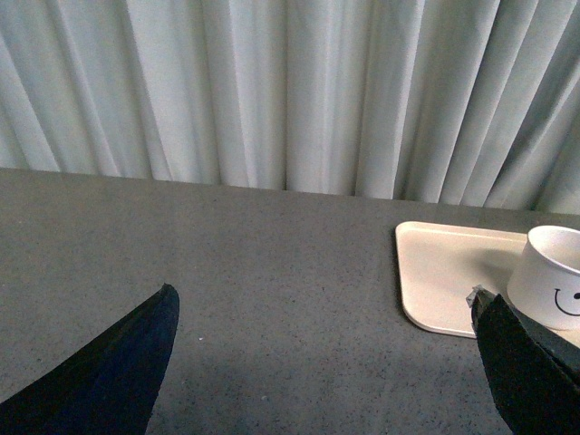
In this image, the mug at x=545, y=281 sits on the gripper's right.
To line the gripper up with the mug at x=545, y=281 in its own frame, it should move 0.25 metres to the right and 0.17 metres down.
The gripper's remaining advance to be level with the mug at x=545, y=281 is 0.21 metres.
